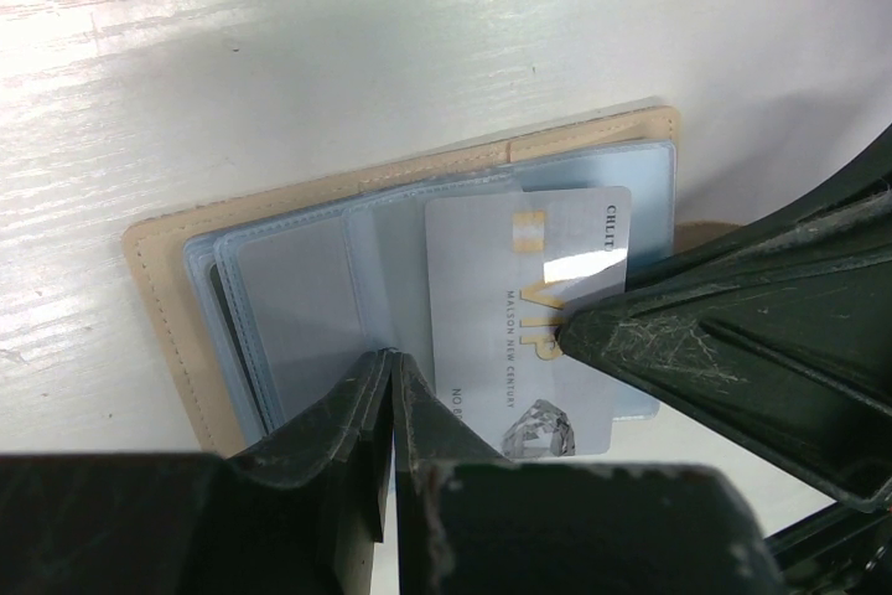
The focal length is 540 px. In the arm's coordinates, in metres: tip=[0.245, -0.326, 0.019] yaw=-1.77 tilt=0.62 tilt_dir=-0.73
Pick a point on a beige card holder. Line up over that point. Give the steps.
Beige card holder: pixel (165, 310)
Spot straight below the gripper: (379, 349)
Error right in the image ~ -0.055 m
Error up in the image ~ 0.020 m
Image right, in the arm's axes = (cos(yaw), sin(yaw)) = (cos(-1.77), sin(-1.77)) = (-0.198, -0.980)
Image up, in the arm's axes = (-sin(yaw), cos(yaw)) = (0.980, -0.198)
Move = error right * image right + error up * image up = -0.055 * (-0.198, -0.980) + 0.020 * (0.980, -0.198) = (0.030, 0.050) m
Target = tip + move = (0.245, -0.326) + (0.030, 0.050) = (0.275, -0.276) m
Length of the move = sqrt(0.030**2 + 0.050**2) = 0.058 m
Already lined up (within 0.02 m)? 0.058 >= 0.02, so no
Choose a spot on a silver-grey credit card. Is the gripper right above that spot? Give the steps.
Silver-grey credit card: pixel (493, 310)
Spot straight below the gripper: (379, 349)
Error right in the image ~ 0.029 m
Error up in the image ~ 0.013 m
Image right, in the arm's axes = (cos(yaw), sin(yaw)) = (cos(-1.77), sin(-1.77)) = (-0.198, -0.980)
Image up, in the arm's axes = (-sin(yaw), cos(yaw)) = (0.980, -0.198)
Move = error right * image right + error up * image up = 0.029 * (-0.198, -0.980) + 0.013 * (0.980, -0.198) = (0.007, -0.031) m
Target = tip + move = (0.245, -0.326) + (0.007, -0.031) = (0.252, -0.357) m
Length of the move = sqrt(0.007**2 + (-0.031)**2) = 0.032 m
Lined up (within 0.02 m)? 0.032 >= 0.02, so no
